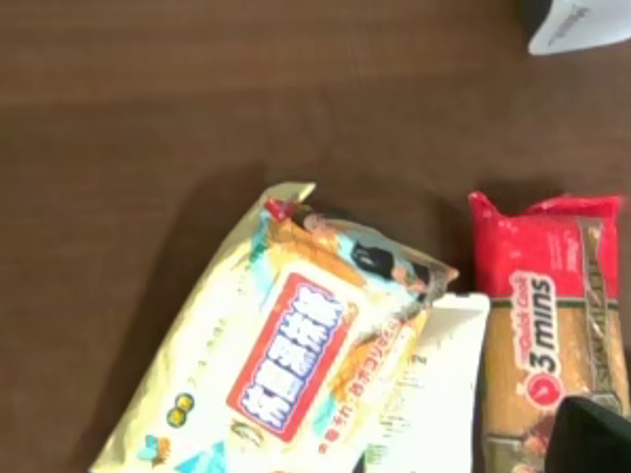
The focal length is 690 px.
> Guess how far the surface at (x=51, y=36) is from the lens. I need it in millimeters.
427 millimeters.
> How much distance lies between the surface at (x=169, y=96) and the surface at (x=581, y=376), point to point (millimeters)?
296 millimeters.
> What's the distance to the surface at (x=581, y=376) from the camera position (millimeters)?
412 millimeters.
> Straight-line distance, the surface at (x=30, y=360) to the surface at (x=155, y=273) (millimeters)?
89 millimeters.
> How far apart are the surface at (x=534, y=231) and the surface at (x=51, y=36) in real space, point to point (millimeters)?
326 millimeters.
> is the surface at (x=155, y=273) further away than 300 millimeters from cam
Yes or no?
Yes.
